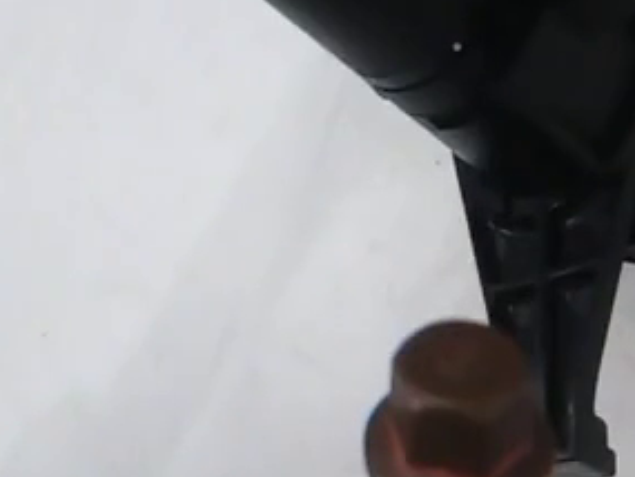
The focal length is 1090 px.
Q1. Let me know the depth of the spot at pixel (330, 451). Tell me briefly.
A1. Depth: 38.2 centimeters.

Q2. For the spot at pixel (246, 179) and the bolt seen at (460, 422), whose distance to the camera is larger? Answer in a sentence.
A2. The spot at pixel (246, 179) is farther.

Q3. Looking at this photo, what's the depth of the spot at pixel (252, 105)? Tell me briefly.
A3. About 44.6 centimeters.

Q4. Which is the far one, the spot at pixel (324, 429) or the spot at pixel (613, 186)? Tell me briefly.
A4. the spot at pixel (324, 429)

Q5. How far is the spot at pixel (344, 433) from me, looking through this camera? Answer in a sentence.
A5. The depth is 38.0 centimeters.

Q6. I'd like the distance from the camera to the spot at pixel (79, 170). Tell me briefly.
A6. Somewhere near 50.4 centimeters.

